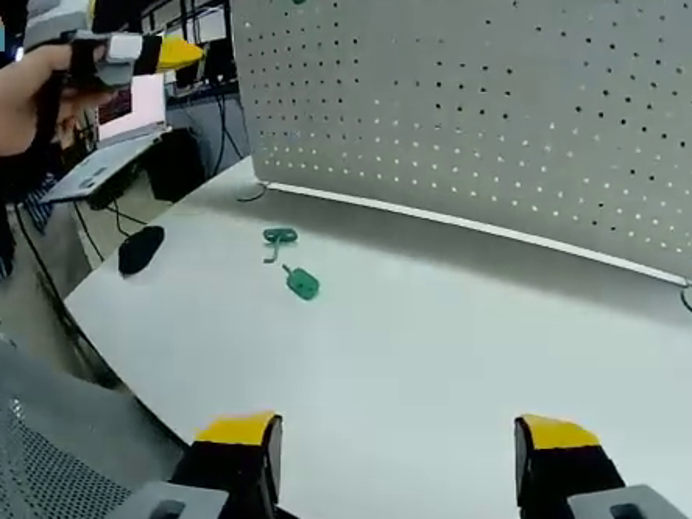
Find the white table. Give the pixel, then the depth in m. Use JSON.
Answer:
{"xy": [530, 396], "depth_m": 0.216}

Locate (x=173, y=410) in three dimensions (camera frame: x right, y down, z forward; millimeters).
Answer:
(-160, 132, 246)

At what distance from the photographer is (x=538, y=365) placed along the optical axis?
23.6 cm

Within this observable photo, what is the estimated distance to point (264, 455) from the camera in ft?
0.27

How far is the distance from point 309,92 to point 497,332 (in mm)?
376

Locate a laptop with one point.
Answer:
(109, 147)

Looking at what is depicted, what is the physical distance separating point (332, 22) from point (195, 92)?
2.59 m

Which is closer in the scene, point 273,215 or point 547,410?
point 547,410

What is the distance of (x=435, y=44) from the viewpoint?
0.948ft

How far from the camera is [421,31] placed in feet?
0.94

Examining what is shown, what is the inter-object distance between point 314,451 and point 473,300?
0.20m

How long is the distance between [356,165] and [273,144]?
151 mm

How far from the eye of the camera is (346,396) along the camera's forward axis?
0.25 metres

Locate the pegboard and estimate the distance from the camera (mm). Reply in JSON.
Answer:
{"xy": [499, 69], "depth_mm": 271}

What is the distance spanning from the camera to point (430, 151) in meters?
0.37

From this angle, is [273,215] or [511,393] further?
[273,215]

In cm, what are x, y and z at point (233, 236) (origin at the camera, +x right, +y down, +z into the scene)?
(-16.1, -3.3, 44.9)

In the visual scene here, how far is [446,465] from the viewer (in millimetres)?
189

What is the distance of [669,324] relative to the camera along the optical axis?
22.5 cm

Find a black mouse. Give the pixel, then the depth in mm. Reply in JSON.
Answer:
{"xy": [142, 248], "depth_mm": 430}

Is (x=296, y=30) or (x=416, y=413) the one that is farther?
(x=296, y=30)
